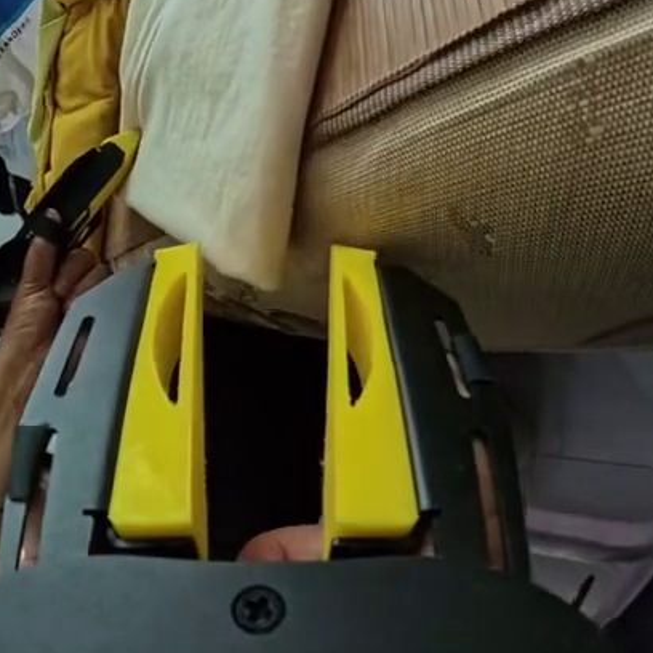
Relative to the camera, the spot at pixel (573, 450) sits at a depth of 28.6 inches.
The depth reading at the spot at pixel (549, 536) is 23.0 inches.
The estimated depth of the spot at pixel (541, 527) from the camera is 24.1 inches.
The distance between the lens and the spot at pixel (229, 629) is 1.8 inches.
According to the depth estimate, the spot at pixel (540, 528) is 24.1 inches from the camera.
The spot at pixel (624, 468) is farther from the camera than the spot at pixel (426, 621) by 23.7 inches.
